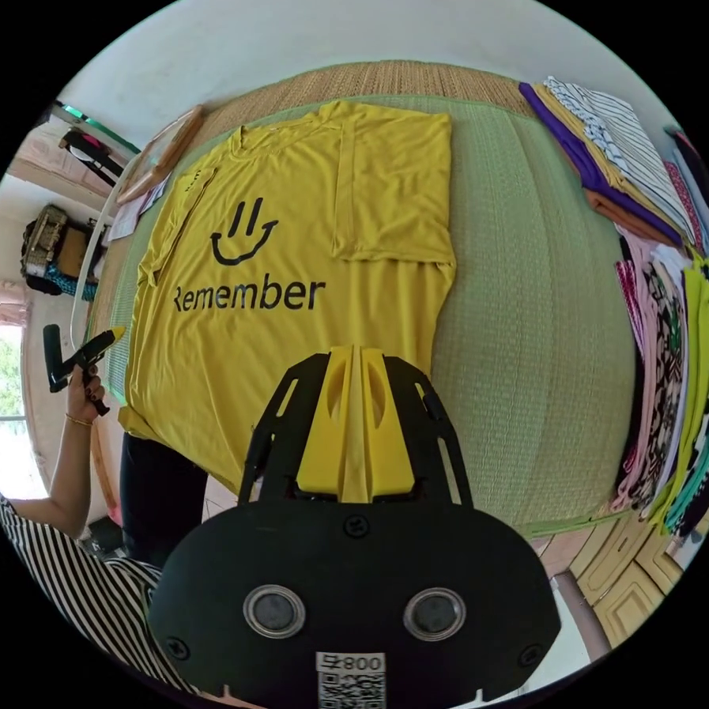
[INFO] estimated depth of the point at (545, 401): 24 centimeters.
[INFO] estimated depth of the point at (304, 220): 34 centimeters.
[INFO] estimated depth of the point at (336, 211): 32 centimeters.
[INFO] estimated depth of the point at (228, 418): 34 centimeters.
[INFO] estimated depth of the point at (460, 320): 28 centimeters.
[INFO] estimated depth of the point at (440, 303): 28 centimeters.
